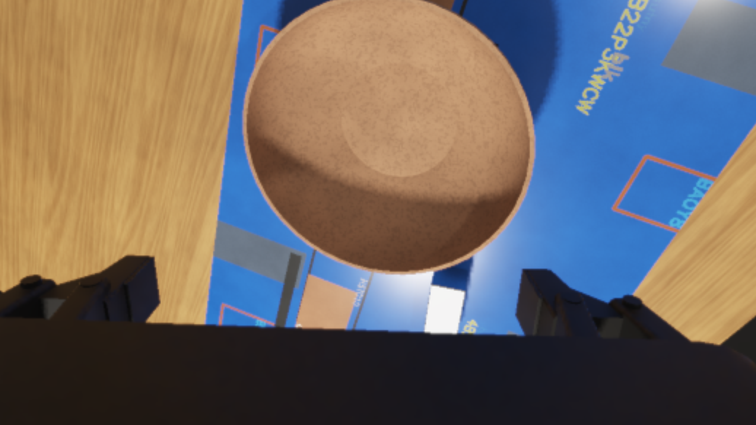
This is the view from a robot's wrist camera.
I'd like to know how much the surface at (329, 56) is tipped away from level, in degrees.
35°.
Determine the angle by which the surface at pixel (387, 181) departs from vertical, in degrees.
65°.
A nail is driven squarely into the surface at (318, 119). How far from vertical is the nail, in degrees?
29°.
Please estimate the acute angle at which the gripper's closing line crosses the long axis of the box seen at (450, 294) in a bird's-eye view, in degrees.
88°.
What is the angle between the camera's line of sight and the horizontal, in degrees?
58°.
